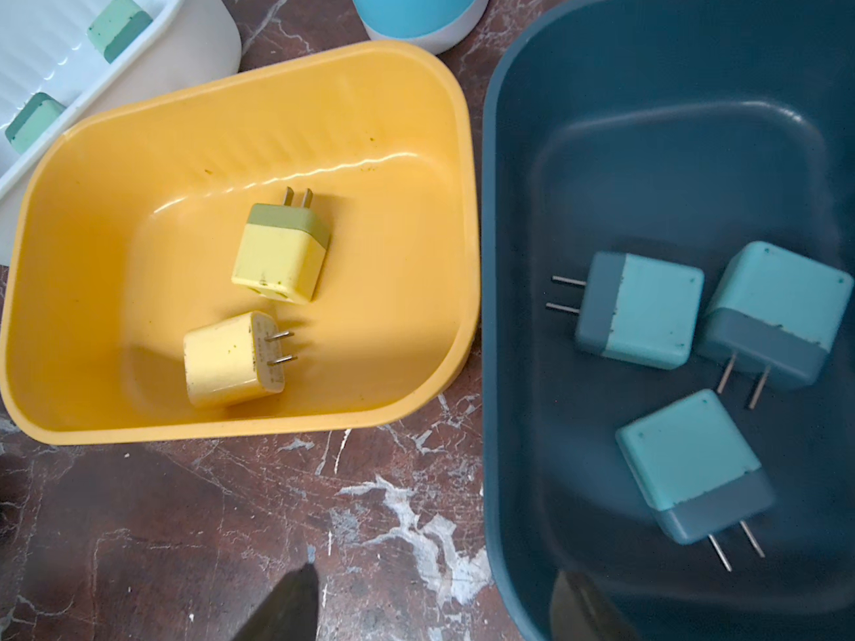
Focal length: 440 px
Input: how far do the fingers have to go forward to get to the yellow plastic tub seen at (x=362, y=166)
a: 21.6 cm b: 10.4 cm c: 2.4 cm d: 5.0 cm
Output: a
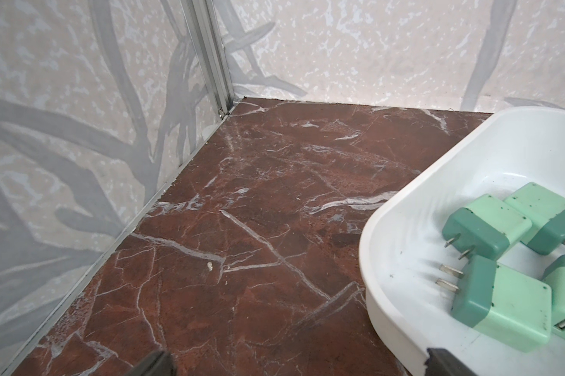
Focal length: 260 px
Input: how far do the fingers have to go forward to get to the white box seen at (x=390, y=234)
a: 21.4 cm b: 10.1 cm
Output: b
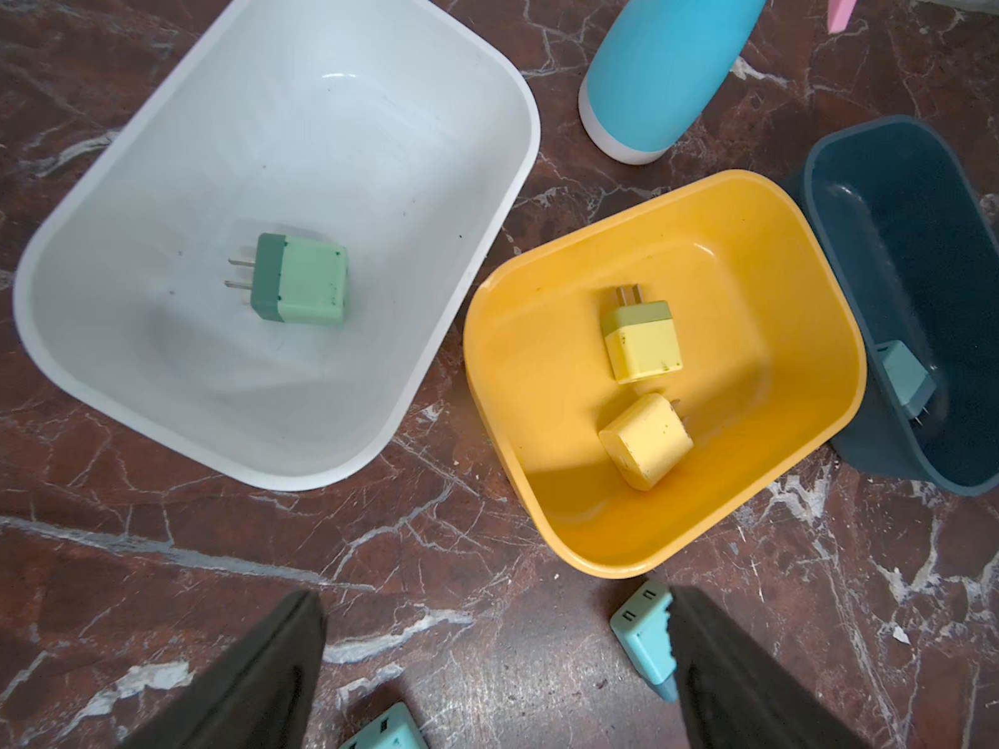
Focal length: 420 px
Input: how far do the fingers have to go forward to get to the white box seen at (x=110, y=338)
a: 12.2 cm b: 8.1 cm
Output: a
